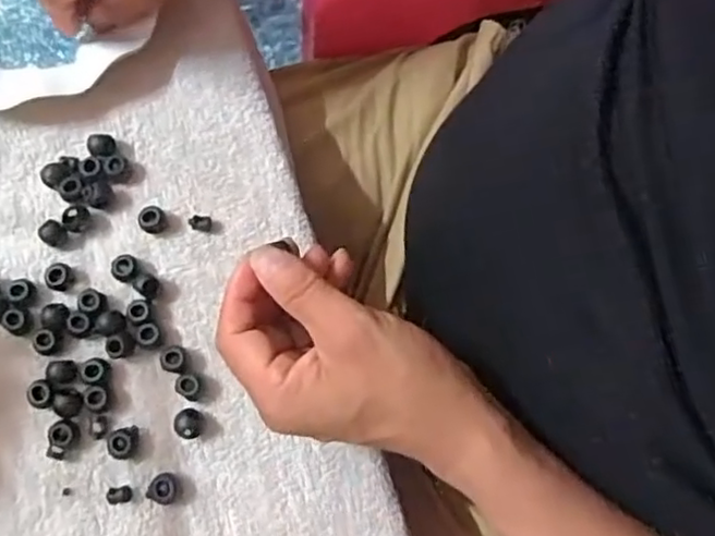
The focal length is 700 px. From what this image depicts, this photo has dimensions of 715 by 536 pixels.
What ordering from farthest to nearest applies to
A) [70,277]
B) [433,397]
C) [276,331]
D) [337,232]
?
[337,232], [70,277], [276,331], [433,397]

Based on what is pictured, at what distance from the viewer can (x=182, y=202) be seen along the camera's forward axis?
0.40m

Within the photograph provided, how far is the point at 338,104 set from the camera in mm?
478

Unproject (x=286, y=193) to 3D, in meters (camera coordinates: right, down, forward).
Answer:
(-0.042, -0.044, 0.407)

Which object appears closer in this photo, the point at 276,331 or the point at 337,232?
the point at 276,331

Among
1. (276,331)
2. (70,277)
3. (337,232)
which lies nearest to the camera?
(276,331)

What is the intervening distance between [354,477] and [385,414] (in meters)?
0.09

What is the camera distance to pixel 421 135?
1.544 feet

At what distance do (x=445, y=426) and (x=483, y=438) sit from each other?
17 mm

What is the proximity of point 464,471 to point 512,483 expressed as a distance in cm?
2.1

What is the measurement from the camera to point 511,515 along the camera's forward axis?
29.8cm

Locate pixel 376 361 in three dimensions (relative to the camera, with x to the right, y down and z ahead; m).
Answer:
(0.008, 0.039, 0.293)

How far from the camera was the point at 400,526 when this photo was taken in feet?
1.18

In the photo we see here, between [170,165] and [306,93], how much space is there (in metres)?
0.12

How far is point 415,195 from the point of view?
17.31 inches

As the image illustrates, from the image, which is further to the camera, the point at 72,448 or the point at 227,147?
the point at 227,147

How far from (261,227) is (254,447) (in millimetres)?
123

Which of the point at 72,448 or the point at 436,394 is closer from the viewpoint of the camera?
the point at 436,394

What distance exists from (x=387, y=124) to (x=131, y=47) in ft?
0.55

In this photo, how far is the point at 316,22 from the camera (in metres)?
0.48

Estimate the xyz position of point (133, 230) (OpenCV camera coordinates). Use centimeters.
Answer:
(-12.8, -2.2, 39.6)

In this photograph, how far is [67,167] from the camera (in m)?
0.40

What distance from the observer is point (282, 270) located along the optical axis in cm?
31.7
